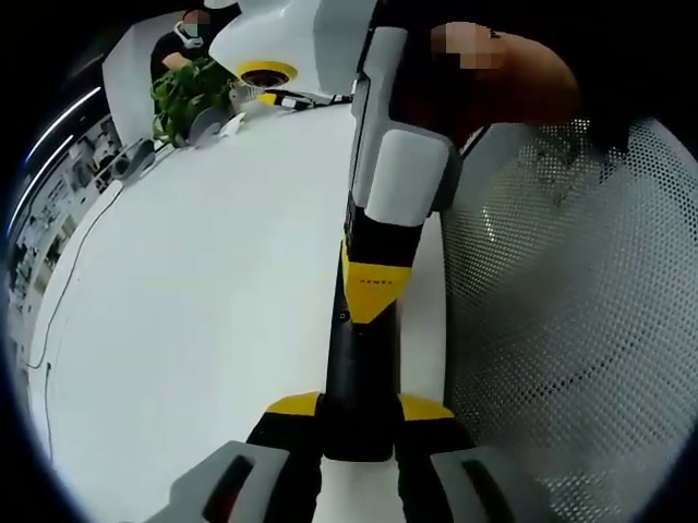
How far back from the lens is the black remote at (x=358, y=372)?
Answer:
110 mm.
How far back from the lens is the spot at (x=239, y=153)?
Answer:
310 mm.
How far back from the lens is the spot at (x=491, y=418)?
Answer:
101 mm.
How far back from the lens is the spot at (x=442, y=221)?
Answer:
210 mm.
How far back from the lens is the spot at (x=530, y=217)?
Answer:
120 mm.
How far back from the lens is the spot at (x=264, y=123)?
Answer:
397 mm.
